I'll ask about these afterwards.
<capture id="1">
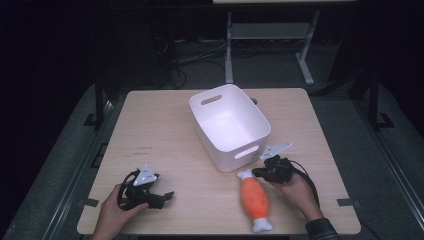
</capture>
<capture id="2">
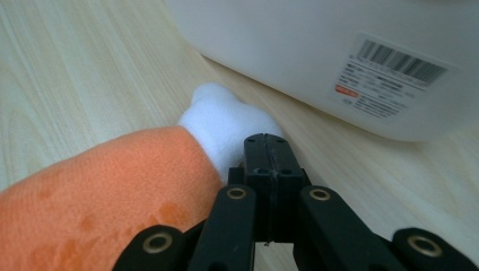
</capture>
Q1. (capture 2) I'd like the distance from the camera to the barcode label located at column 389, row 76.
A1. The camera is 3.3 in from the barcode label located at column 389, row 76.

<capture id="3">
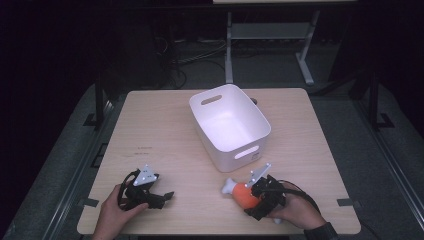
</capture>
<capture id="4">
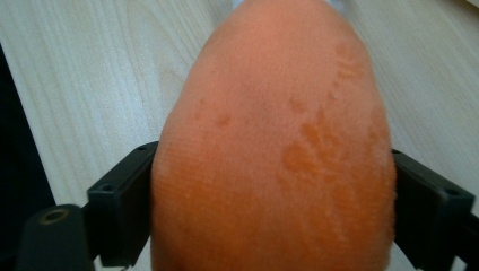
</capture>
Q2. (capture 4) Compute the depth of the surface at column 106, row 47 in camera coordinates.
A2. 4.8 in.

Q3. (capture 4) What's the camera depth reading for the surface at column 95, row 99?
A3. Maybe 4.6 in.

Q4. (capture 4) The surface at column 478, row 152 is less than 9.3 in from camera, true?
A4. Yes

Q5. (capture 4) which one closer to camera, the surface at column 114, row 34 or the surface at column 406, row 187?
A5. The surface at column 406, row 187 is in front.

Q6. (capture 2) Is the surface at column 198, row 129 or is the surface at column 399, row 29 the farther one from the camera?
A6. the surface at column 198, row 129

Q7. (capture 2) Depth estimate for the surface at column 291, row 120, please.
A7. Maybe 5.5 in.

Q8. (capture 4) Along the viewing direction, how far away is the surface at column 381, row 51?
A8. Depth: 4.5 in.

